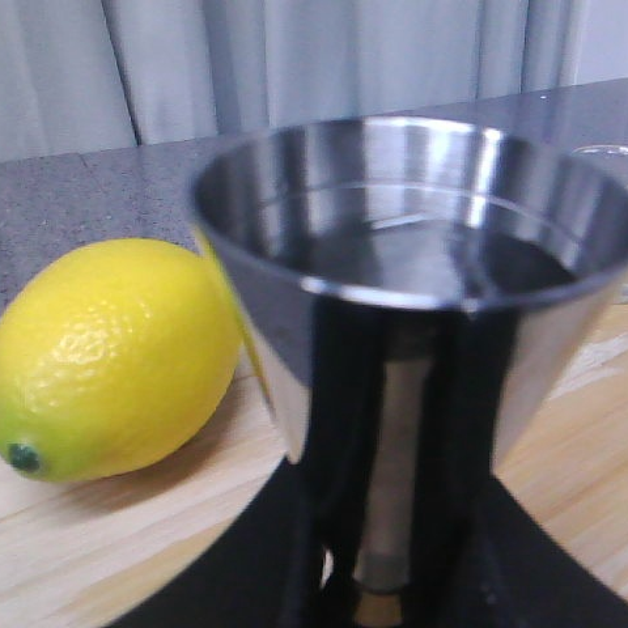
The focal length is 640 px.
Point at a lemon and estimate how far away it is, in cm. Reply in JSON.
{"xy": [111, 356], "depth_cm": 16.8}
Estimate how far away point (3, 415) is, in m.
0.164
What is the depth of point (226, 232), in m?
0.078
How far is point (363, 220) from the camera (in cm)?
9.7
